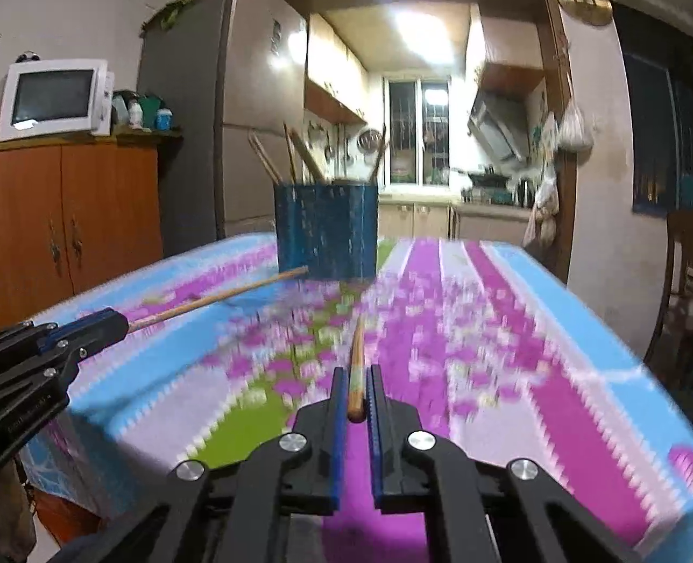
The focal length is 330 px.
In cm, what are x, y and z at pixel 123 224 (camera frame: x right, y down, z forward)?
(-73.6, -19.8, 89.9)

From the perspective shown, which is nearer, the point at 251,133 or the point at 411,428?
the point at 411,428

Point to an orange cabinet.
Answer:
(49, 223)

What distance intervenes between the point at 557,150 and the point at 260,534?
5.697ft

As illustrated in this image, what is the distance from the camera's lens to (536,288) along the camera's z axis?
1.411 ft

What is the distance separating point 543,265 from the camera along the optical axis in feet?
5.207

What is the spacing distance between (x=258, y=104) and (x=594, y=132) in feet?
4.958

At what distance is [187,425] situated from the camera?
0.174m

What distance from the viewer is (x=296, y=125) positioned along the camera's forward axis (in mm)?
1395

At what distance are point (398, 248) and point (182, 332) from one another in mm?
502

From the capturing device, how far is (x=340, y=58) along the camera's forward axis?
2.438 m

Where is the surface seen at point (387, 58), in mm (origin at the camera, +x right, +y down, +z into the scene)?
(409, -2355, 2893)

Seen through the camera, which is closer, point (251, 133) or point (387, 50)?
point (251, 133)

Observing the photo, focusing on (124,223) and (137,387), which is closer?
(137,387)

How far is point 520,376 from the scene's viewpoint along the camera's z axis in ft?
0.720

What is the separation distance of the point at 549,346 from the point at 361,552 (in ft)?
0.816

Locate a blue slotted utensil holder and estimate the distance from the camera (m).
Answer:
[327, 231], 0.439 m

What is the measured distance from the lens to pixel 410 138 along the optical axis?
11.566 feet

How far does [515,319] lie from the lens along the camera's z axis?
32.5cm
